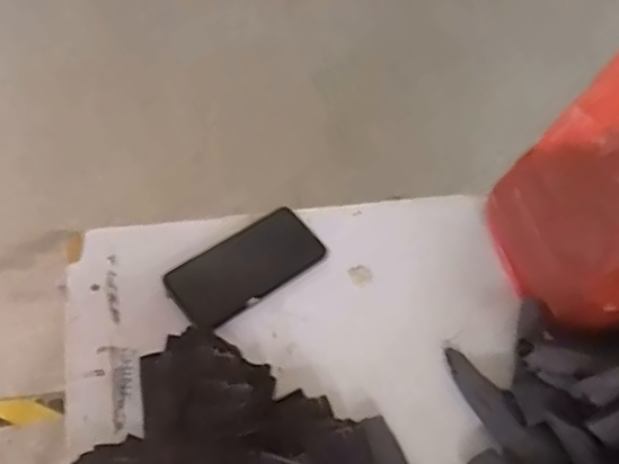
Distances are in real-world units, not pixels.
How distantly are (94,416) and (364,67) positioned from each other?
2.208 metres

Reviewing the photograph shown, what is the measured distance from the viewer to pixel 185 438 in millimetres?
537

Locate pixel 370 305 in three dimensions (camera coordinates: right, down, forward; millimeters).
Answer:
(63, 76, 728)

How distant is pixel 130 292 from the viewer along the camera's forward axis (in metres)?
0.704

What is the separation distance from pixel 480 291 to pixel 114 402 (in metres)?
0.385

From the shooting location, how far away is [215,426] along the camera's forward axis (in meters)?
0.539

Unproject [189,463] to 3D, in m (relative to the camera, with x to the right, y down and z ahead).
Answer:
(-0.092, 0.178, 0.534)

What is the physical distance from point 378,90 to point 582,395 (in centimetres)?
216.1

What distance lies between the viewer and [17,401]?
4.637 feet

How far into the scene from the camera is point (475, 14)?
247.6 centimetres

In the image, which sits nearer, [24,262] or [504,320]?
[504,320]

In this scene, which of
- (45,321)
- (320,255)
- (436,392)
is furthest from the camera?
(45,321)

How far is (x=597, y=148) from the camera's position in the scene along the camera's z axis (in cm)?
65.8

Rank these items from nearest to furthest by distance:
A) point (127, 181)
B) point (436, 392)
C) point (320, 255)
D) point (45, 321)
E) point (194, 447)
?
1. point (194, 447)
2. point (436, 392)
3. point (320, 255)
4. point (45, 321)
5. point (127, 181)

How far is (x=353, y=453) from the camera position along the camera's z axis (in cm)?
58.6

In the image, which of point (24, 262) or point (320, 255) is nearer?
point (320, 255)

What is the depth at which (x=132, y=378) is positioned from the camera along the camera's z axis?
65.3 cm

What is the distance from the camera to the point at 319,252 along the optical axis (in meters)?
0.751

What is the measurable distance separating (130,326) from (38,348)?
0.889 meters

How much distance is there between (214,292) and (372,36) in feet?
6.795

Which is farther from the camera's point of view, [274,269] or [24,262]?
[24,262]

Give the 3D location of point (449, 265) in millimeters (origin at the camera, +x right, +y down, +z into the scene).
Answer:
(149, 35, 755)

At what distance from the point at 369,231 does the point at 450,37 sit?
1.964 meters
